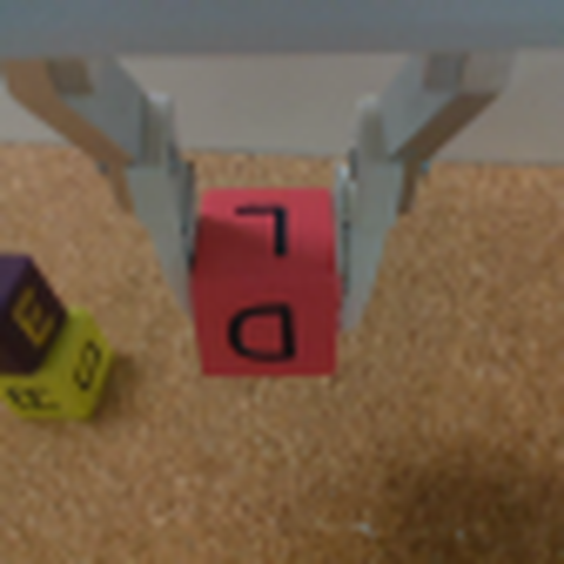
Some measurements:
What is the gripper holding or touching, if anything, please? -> A red lettered block
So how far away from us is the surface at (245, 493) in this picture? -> That's 26.6 cm.
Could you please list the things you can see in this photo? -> Gripper, lettered blocks, cork-like surface
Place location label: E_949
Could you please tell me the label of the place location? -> The place location label is E_949.
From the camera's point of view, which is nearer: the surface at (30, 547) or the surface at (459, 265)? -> The surface at (30, 547), by the look of it.
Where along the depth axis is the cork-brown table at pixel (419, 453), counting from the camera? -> That's 26.6 cm.
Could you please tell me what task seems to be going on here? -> The robot seems to be picking up and moving or stacking lettered blocks.
